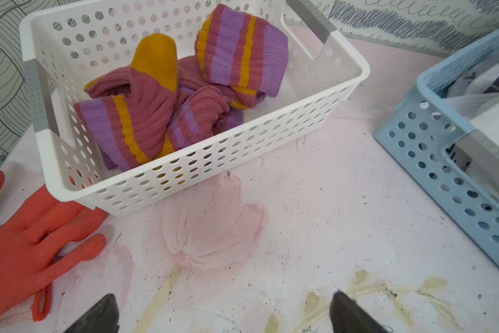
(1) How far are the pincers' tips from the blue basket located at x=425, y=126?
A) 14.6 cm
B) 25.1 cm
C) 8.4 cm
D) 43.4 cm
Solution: B) 25.1 cm
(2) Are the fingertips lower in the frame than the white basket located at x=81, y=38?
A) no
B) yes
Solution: B) yes
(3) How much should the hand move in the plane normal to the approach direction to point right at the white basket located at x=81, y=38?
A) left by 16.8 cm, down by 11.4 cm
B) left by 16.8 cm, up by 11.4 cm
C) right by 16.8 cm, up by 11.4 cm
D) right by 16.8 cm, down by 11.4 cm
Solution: B) left by 16.8 cm, up by 11.4 cm
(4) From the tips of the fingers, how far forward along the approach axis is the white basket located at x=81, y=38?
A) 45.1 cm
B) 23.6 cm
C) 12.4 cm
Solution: B) 23.6 cm
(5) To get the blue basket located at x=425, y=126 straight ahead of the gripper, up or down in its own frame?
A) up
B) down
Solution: A) up
